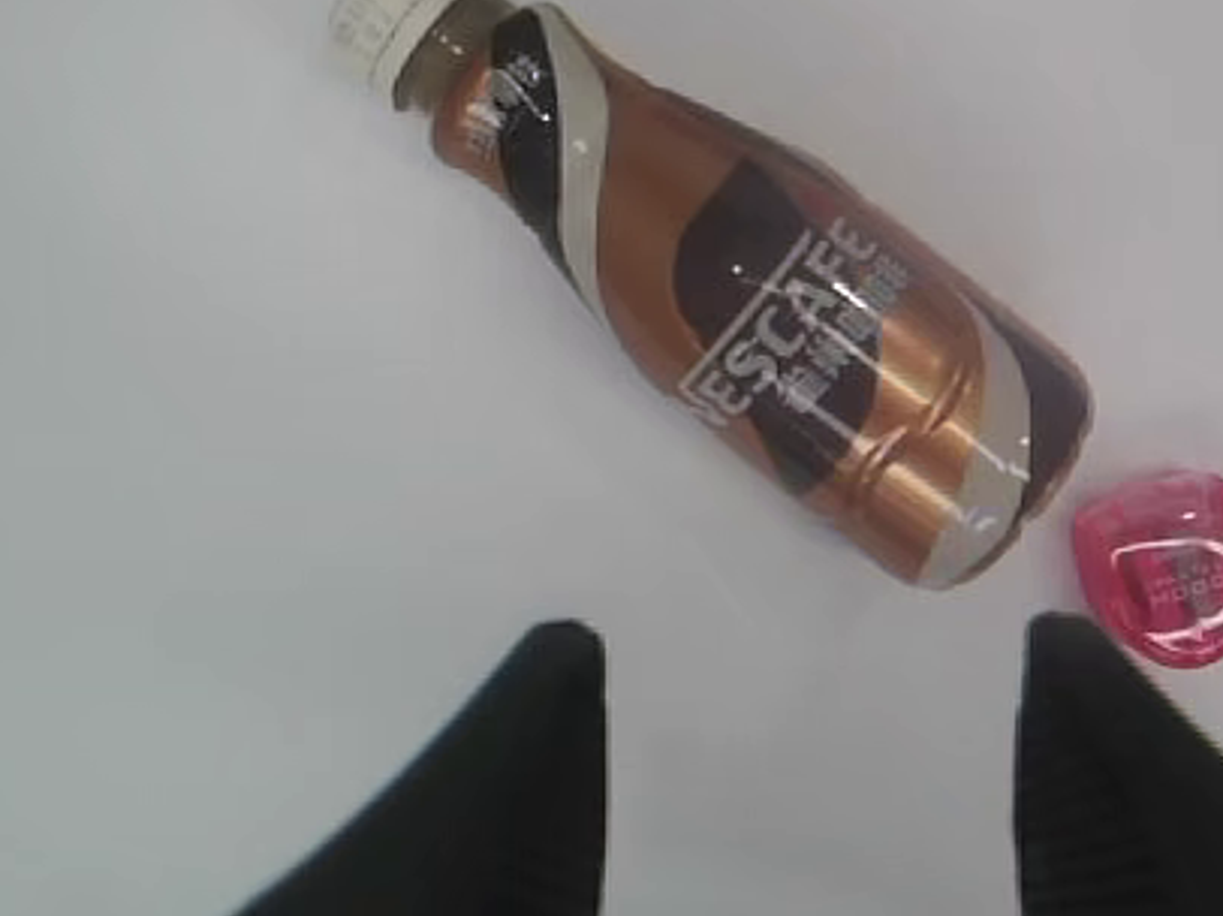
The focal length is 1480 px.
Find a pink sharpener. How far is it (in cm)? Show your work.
Position in the image: (1167, 558)
Endpoints: (1145, 475), (1193, 668)
Size in pixels = sqrt((1193 - 1145)**2 + (668 - 475)**2) = 199 px
Real size ~ 4.3 cm
Distance = focal length * real size / size in pixels = 1480 * 4.3 / 199 = 32.0 cm
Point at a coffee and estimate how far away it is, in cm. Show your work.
Position in the image: (727, 299)
Endpoints: (620, 342), (777, 143)
Size in pixels = sqrt((777 - 620)**2 + (342 - 143)**2) = 253 px
Real size ~ 4.9 cm
Distance = focal length * real size / size in pixels = 1480 * 4.9 / 253 = 28.7 cm
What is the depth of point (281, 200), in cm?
31.9
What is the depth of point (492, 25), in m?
0.28
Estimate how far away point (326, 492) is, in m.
0.32
